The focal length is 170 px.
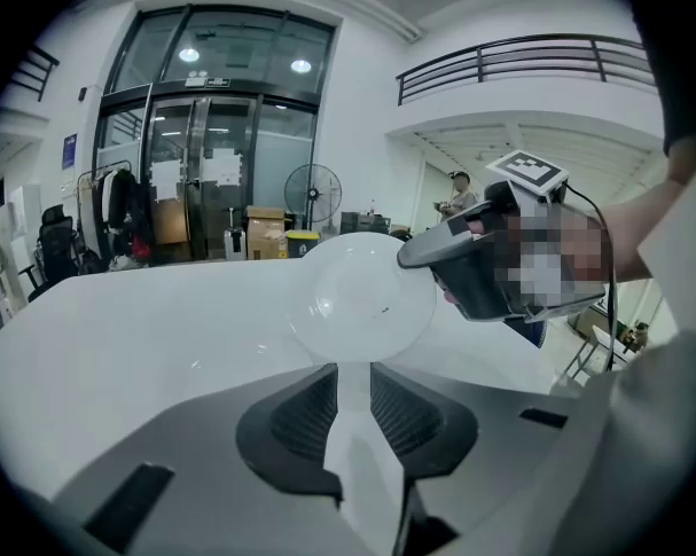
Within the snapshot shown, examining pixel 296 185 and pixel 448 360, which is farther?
pixel 296 185

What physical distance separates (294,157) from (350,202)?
46.70 inches

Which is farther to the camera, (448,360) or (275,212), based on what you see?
(275,212)

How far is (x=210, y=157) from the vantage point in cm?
180.6

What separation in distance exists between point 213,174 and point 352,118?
2.307 meters

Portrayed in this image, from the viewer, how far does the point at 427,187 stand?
11.574 ft

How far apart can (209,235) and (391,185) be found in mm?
3283

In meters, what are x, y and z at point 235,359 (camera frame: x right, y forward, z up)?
(-0.132, 0.173, -0.095)

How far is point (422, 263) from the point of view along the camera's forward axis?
16.5 centimetres

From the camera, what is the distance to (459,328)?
282mm

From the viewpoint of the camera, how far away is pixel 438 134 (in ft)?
8.249

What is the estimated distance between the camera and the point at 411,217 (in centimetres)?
360.8

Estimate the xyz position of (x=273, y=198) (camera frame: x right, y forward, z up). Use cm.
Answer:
(-119.6, 252.8, 127.1)

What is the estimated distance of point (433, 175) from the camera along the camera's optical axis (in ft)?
11.503

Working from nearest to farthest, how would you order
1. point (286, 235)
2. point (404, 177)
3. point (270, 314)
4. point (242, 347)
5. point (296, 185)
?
1. point (242, 347)
2. point (270, 314)
3. point (286, 235)
4. point (296, 185)
5. point (404, 177)

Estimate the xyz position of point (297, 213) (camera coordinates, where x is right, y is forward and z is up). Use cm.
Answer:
(-86.5, 281.8, 110.2)

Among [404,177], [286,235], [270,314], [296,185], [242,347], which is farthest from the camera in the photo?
[404,177]

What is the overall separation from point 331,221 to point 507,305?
280.5cm

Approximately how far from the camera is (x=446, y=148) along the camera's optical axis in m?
2.976

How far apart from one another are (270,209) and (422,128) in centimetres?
272.8

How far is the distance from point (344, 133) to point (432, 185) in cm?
243.7

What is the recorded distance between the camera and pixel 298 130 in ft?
7.367

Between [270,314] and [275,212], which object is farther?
[275,212]
